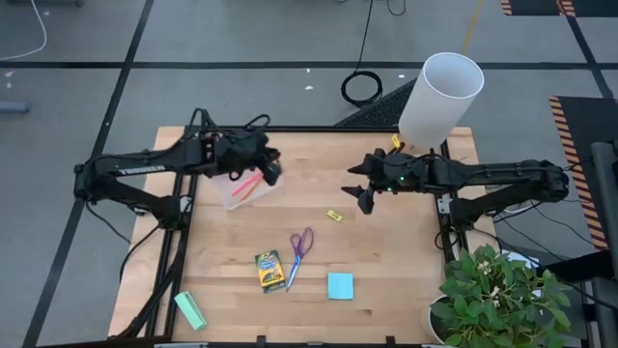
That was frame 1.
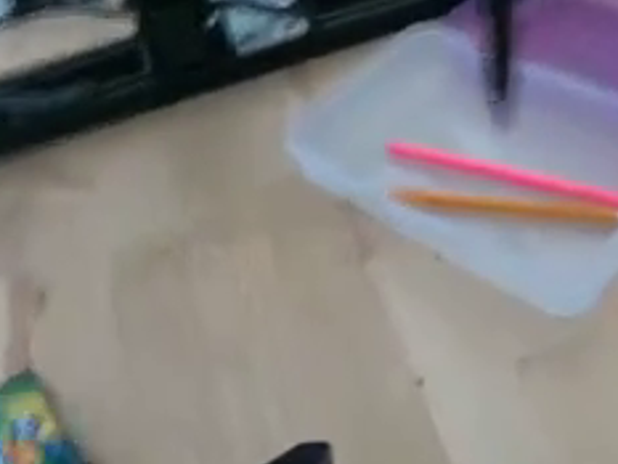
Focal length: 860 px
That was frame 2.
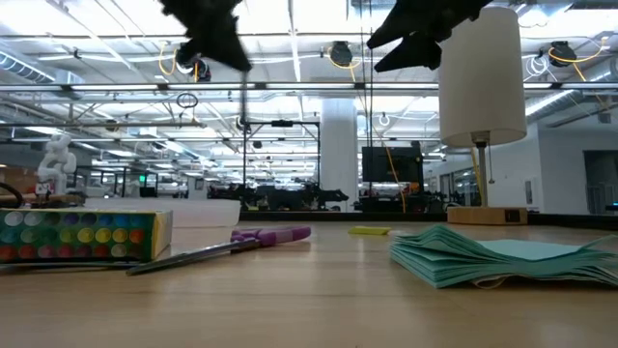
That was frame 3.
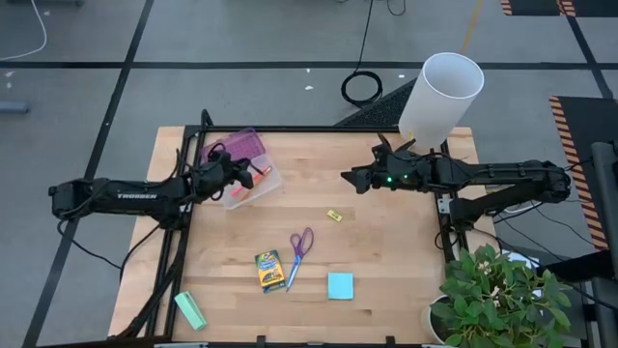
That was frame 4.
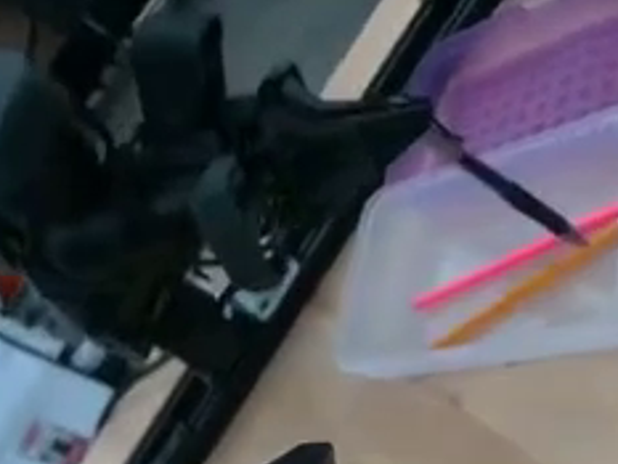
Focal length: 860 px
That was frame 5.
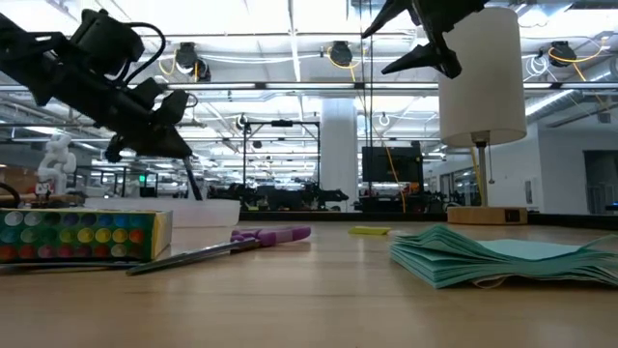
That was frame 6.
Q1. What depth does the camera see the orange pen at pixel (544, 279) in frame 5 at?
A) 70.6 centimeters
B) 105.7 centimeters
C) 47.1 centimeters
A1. C) 47.1 centimeters

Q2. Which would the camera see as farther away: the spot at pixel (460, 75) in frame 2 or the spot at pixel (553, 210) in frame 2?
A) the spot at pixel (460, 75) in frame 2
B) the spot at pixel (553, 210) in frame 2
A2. A) the spot at pixel (460, 75) in frame 2

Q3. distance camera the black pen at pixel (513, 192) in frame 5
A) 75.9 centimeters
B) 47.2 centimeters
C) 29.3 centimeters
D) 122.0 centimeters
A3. B) 47.2 centimeters

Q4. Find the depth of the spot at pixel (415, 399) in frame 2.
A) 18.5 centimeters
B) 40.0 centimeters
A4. B) 40.0 centimeters

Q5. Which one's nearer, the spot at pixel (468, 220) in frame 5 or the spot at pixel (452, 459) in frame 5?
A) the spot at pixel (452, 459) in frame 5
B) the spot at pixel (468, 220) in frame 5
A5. A) the spot at pixel (452, 459) in frame 5

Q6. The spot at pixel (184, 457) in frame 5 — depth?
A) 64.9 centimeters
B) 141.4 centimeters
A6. A) 64.9 centimeters

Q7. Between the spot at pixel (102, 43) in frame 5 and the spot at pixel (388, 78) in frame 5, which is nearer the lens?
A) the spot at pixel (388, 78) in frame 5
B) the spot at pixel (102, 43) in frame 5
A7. A) the spot at pixel (388, 78) in frame 5

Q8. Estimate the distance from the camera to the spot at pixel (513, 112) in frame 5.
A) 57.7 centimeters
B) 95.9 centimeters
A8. A) 57.7 centimeters

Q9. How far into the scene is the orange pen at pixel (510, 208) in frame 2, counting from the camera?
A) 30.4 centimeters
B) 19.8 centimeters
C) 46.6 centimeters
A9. C) 46.6 centimeters

